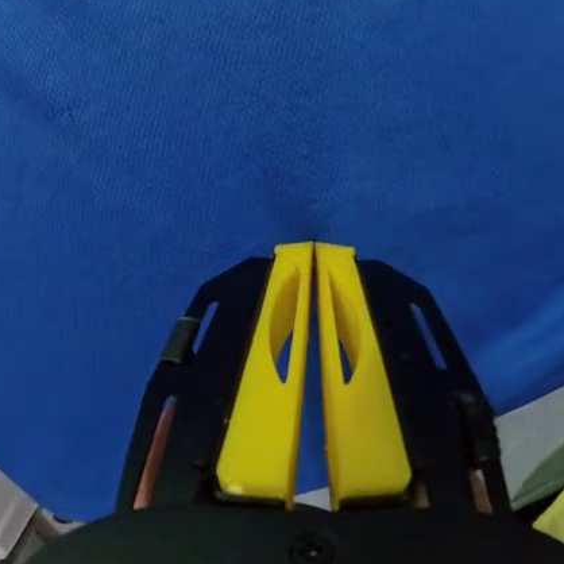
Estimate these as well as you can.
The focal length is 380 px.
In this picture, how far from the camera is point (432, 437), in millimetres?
68
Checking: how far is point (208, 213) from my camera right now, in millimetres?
176
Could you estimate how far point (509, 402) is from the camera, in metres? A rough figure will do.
0.22
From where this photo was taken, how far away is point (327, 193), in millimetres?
176
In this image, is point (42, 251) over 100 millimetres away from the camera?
Yes.
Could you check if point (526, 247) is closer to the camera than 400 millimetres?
Yes.
